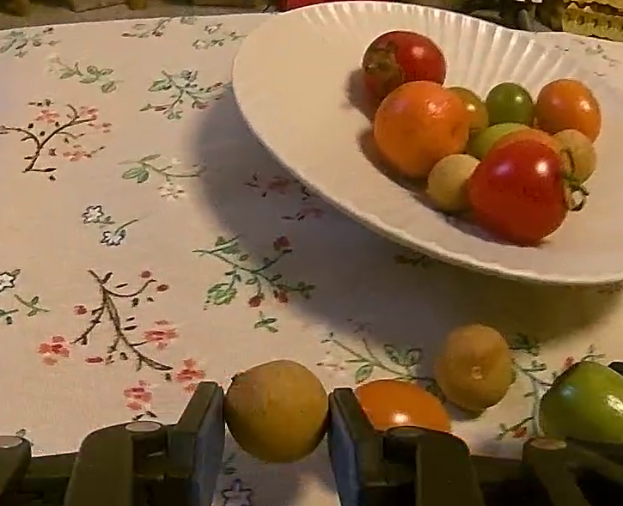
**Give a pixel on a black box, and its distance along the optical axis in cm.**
not in view

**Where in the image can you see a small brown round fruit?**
<277, 411>

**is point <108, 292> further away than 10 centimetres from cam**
yes

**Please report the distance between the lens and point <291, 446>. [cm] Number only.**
14.5

